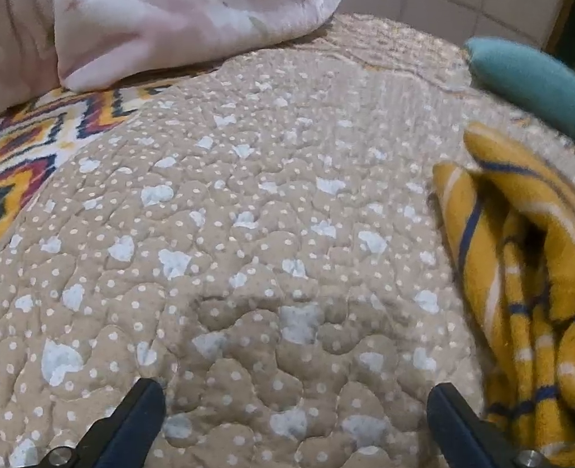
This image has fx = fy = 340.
3D dist the teal cushion @ x=546, y=87 to the beige dotted quilt @ x=274, y=227: 723 mm
farther from camera (the spot at pixel x=547, y=211 vs the beige dotted quilt @ x=274, y=227): The beige dotted quilt @ x=274, y=227
the spot at pixel x=200, y=283 camera range: 134 mm
the spot at pixel x=572, y=430/the teal cushion @ x=546, y=87 closer to camera: The spot at pixel x=572, y=430
depth reading for the spot at pixel x=511, y=455: 58 mm
larger camera distance the spot at pixel x=438, y=442 or the spot at pixel x=430, y=158: The spot at pixel x=430, y=158
the spot at pixel x=321, y=128 depth value: 255 mm
